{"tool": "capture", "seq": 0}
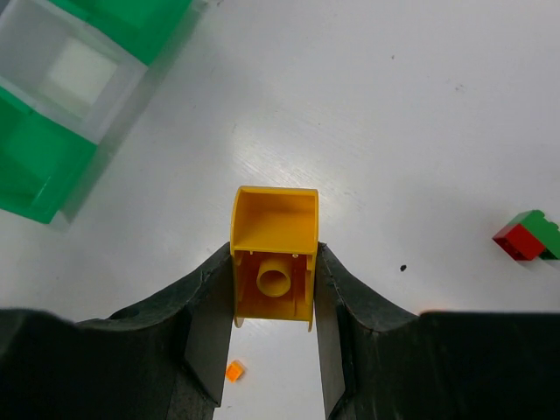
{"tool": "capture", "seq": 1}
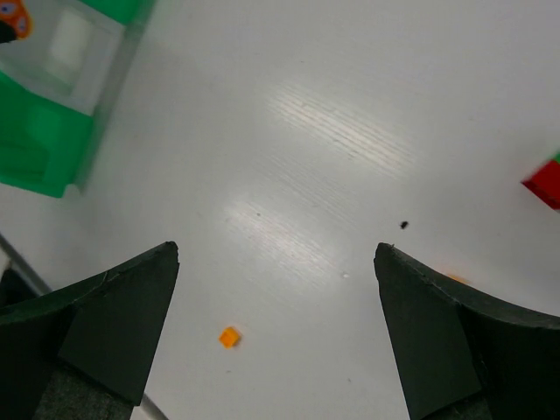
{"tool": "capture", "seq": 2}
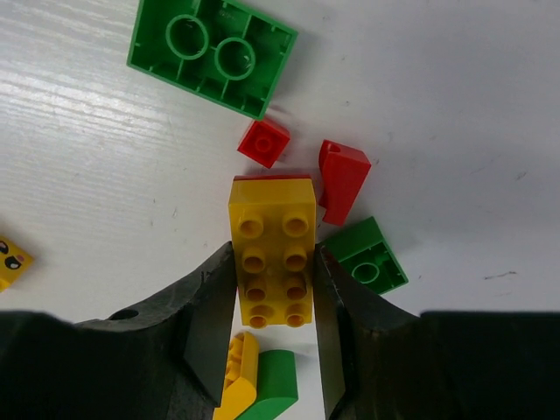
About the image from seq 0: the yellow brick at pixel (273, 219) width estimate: 3.2 cm
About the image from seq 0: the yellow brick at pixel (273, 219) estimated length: 5.2 cm
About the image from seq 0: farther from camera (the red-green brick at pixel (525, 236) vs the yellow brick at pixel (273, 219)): The red-green brick
